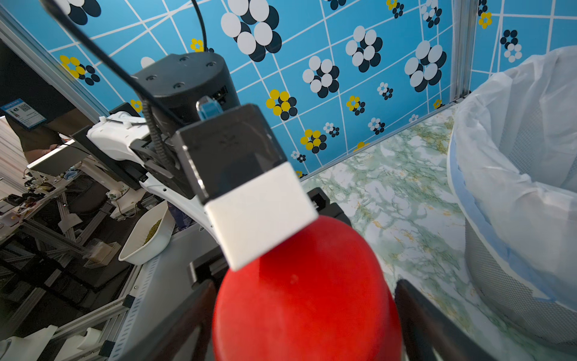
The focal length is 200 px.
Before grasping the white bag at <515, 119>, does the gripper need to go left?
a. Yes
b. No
b
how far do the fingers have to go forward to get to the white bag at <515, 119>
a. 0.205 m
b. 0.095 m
a
